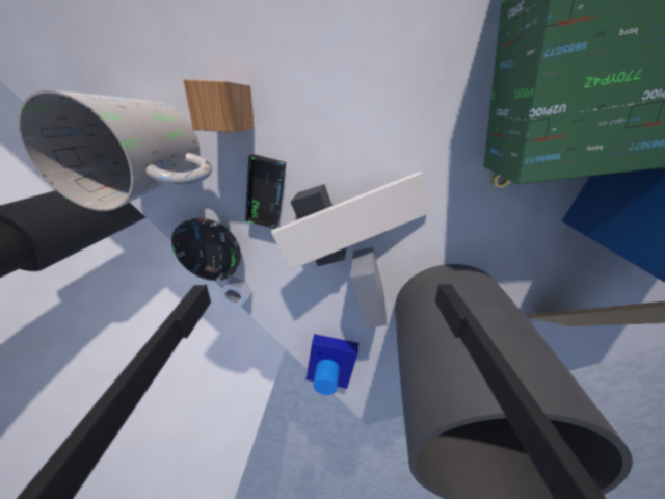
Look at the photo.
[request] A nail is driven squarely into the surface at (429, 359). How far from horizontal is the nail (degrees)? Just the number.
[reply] 1
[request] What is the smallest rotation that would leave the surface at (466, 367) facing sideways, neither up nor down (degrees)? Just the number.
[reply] 1
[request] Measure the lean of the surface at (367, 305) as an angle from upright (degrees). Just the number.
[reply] 90
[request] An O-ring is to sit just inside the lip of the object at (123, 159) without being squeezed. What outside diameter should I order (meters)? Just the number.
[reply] 0.077
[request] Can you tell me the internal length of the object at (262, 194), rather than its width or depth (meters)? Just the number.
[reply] 0.066
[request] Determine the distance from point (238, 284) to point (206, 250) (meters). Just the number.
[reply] 0.057
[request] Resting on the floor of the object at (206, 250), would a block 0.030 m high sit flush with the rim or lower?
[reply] No.
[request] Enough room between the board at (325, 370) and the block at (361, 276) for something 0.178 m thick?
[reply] No.
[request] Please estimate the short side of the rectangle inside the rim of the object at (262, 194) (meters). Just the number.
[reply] 0.030
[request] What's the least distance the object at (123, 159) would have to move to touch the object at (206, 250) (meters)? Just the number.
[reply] 0.042
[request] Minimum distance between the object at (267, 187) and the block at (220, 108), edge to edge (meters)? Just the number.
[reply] 0.023
